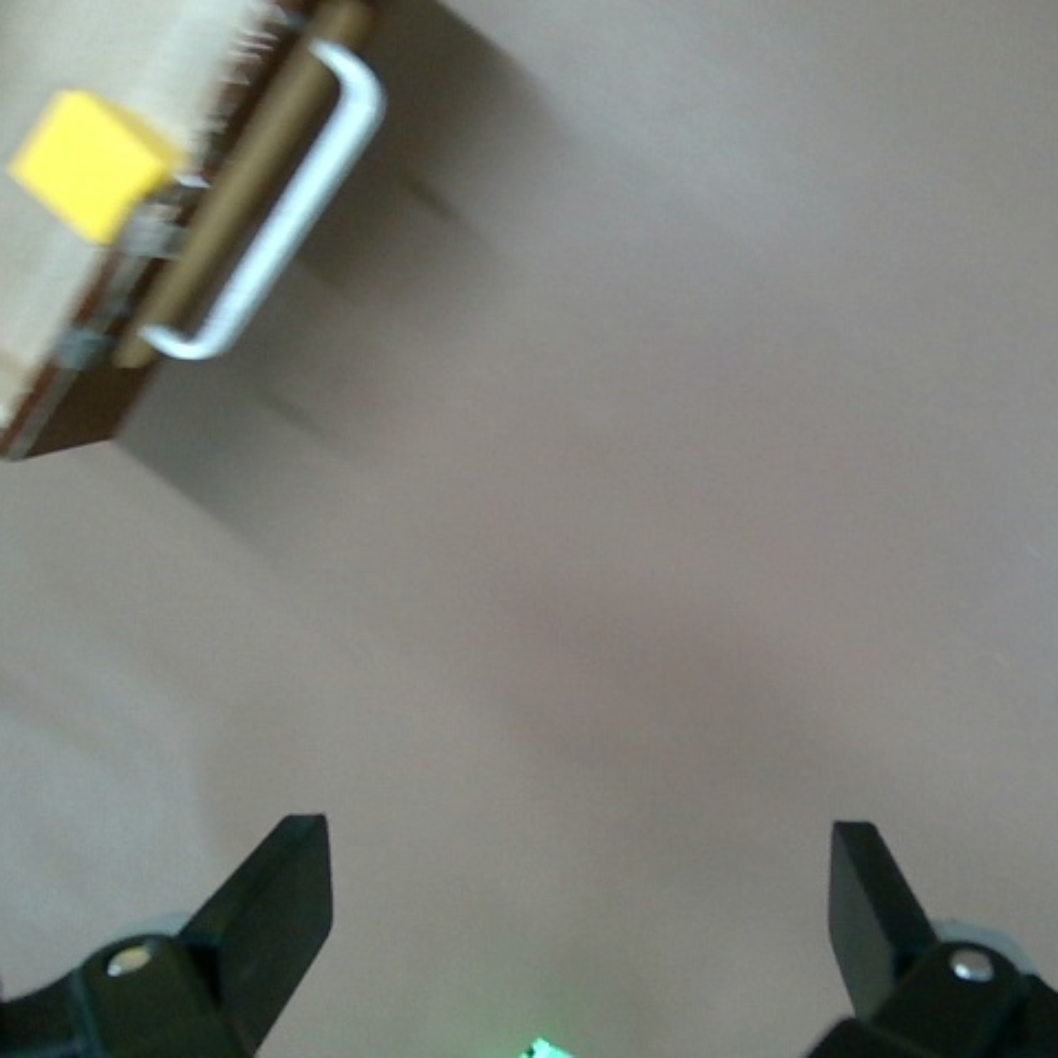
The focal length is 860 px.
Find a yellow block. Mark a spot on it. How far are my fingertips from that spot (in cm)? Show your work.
Where the fingertips would meet: at (588, 843), depth ≈ 16.4 cm
Yellow block: at (93, 166), depth ≈ 38.5 cm
Ahead = object depth − fingertip depth = 38.5 − 16.4 = 22.1 cm
Right of the fingertips ≈ -24.0 cm
Down from the fingertips ≈ -22.7 cm
Distance = √(ahead² + right² + down²) = √(22.1² + (-24.0)² + (-22.7)²) = 39.7 cm
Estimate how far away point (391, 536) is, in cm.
58.1
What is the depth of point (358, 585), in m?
0.590
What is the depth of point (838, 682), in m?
0.576
